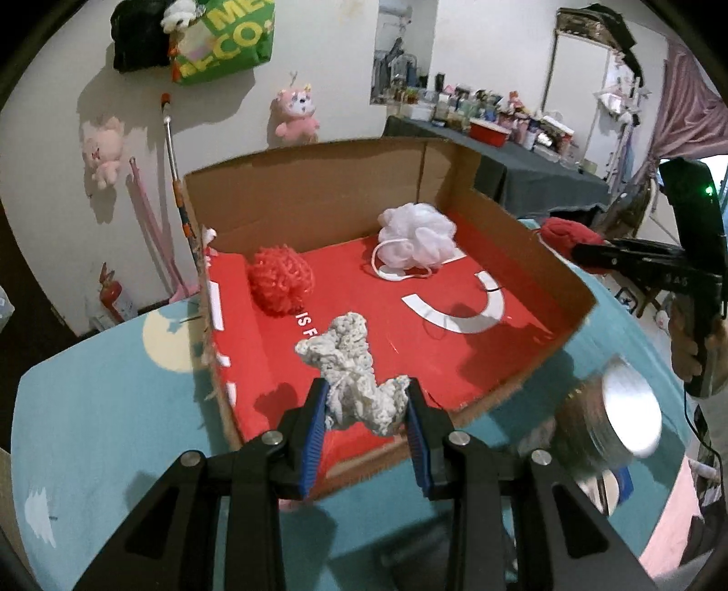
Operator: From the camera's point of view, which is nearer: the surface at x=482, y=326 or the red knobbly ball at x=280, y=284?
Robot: Pretty sure it's the red knobbly ball at x=280, y=284.
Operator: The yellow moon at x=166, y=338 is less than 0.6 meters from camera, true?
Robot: Yes.
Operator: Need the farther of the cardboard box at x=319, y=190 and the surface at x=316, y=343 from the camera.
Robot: The cardboard box at x=319, y=190 is deeper.
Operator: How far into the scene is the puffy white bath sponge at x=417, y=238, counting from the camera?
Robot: It's about 0.297 meters away.
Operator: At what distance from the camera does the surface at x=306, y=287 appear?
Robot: 0.250 meters or so.
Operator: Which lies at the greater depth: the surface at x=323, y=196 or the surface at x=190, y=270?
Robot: The surface at x=190, y=270 lies farther out.
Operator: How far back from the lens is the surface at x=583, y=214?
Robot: Maybe 1.211 meters.
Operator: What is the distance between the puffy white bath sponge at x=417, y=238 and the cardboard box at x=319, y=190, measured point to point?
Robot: Somewhere around 0.121 meters.
